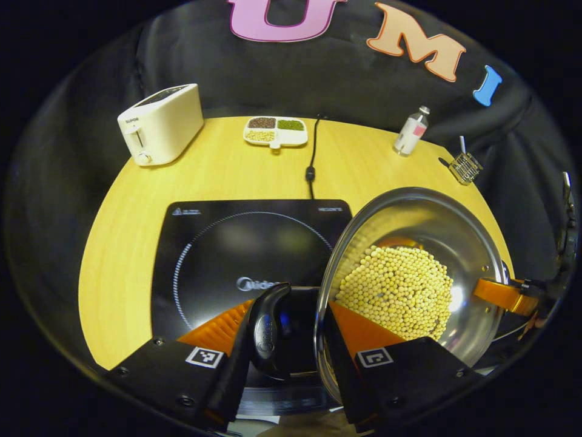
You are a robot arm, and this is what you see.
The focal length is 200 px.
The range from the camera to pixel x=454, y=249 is 9.3 cm.
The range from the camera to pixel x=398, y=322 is 8.0 cm.
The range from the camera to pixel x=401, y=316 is 8.2 cm.
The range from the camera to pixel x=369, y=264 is 9.7 cm.
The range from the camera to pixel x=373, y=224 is 8.8 cm.
